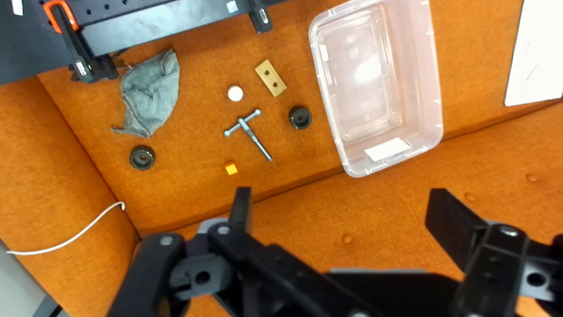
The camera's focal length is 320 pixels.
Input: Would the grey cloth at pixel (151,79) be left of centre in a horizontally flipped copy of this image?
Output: No
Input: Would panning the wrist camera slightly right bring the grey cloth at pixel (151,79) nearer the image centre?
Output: No
